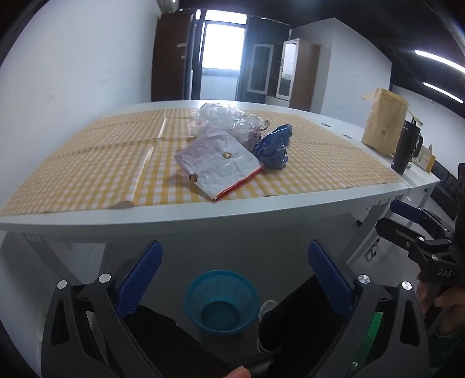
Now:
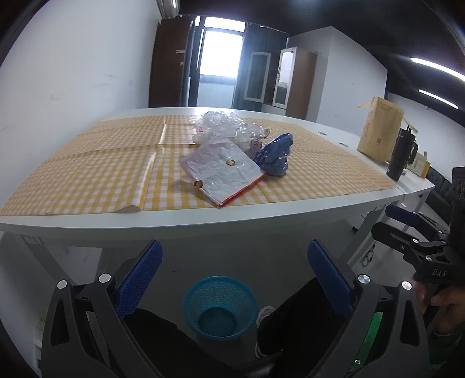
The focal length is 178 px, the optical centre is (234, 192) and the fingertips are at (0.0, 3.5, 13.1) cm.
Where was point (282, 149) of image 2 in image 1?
[281, 140]
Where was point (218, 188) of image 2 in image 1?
[212, 181]
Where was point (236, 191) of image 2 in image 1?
[231, 185]
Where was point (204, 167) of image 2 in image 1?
[200, 160]
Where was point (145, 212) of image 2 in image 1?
[139, 207]
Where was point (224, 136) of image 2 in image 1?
[221, 128]
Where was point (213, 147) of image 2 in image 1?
[209, 139]
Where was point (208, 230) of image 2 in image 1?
[202, 225]
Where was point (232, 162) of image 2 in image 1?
[228, 154]
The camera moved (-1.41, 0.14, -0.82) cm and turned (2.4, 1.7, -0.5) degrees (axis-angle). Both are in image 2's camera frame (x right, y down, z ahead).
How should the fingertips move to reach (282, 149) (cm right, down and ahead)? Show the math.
Same point in image 1: (281, 140)
Lens distortion: small
Without the rotation = (281, 140) rotated by (-2.4, -1.7, 0.5) degrees = (275, 149)
Disparity in x = 275 - 282 = -7 px, too small to triangulate
Depth: about 33.0 cm
Right of the camera: about 9.3 cm
Down from the camera: about -8.5 cm
From the fingertips = (right, down, depth) - fingertips = (9.3, -8.5, 33.0) - (0.0, 3.5, 13.1) = (9.3, -12.0, 19.9) cm
Would closing now pinch that exact spot? no
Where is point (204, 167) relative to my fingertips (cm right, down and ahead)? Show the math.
Same point in image 1: (200, 160)
Lens distortion: small
Without the rotation = (200, 160) rotated by (-2.4, -1.7, 0.5) degrees = (195, 167)
Disparity in x = 195 - 204 = -9 px, too small to triangulate
Depth: about 28.3 cm
Right of the camera = (x - centre x) * depth / focal length = (204 - 234) * 28.3 / 178 = -4.8 cm
Down from the camera = (y - centre y) * depth / focal length = (167 - 192) * 28.3 / 178 = -4.0 cm
From the fingertips = (right, down, depth) - fingertips = (-4.8, -4.0, 28.3) - (0.0, 3.5, 13.1) = (-4.8, -7.5, 15.2) cm
Would closing now pinch that exact spot? no
